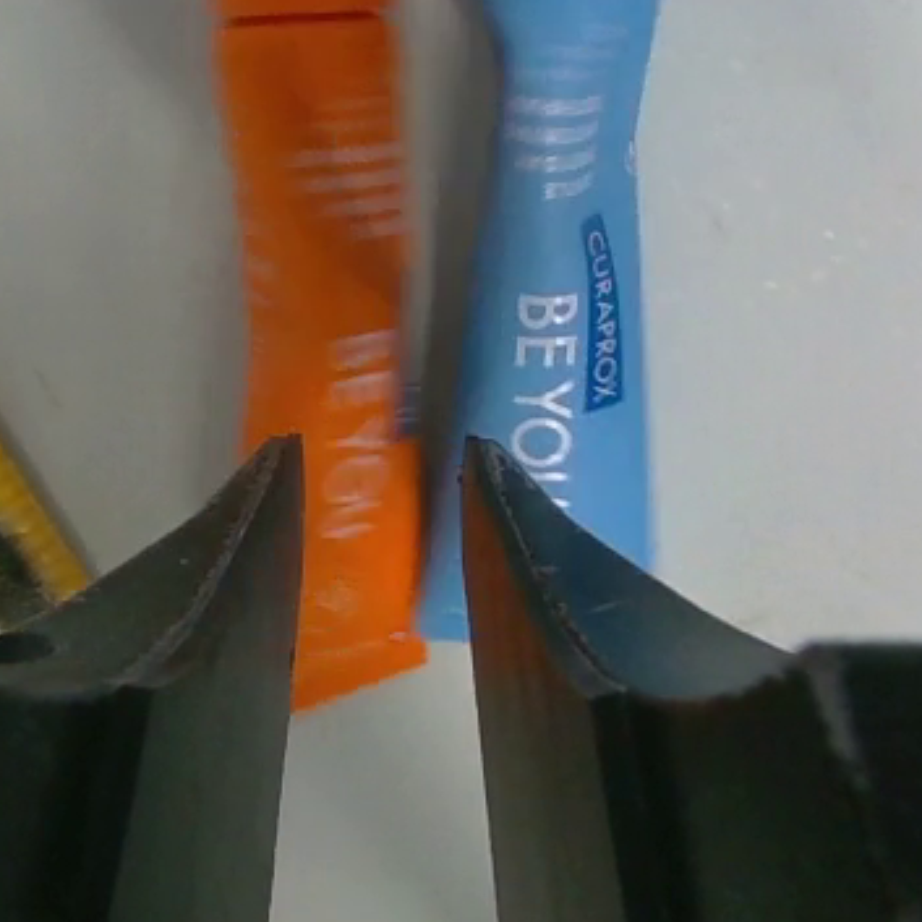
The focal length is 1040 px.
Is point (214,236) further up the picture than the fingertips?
Yes
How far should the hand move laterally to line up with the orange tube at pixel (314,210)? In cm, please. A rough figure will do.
Left: 1 centimetre
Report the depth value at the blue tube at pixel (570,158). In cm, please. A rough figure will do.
~16 centimetres
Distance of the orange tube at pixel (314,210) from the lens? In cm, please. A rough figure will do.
~16 centimetres
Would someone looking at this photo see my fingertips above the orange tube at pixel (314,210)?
No
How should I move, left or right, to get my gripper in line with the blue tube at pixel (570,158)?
Right
